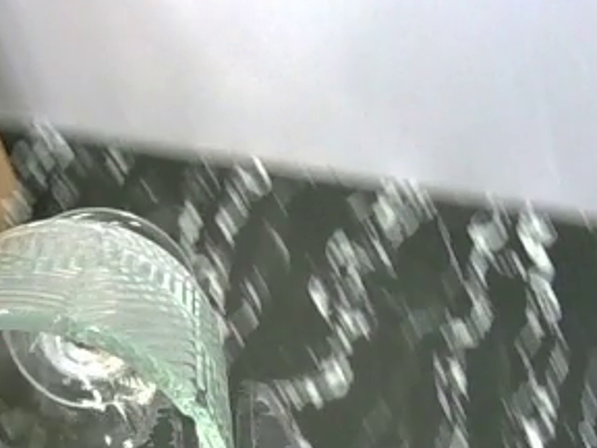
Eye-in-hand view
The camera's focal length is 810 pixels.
Query: quick check: pixel (15, 297) or pixel (591, 148) closer to cam?
Result: Pixel (15, 297).
Query: Depth estimate for pixel (168, 133), please.
Result: 0.778 m.
Query: Is the separation between pixel (446, 61) and the camera under 1.5 m? Reply YES or NO.
Result: YES.
Query: Range to pixel (104, 297)?
Result: 0.128 m.
Query: Give the depth of pixel (349, 424) relative to the camera.
Result: 0.596 m.
Query: Is pixel (256, 127) less than 0.4 m from the camera? Reply YES or NO.
Result: NO.
Query: Can you estimate how far pixel (168, 133) is from pixel (104, 297)?
Result: 0.664 m.
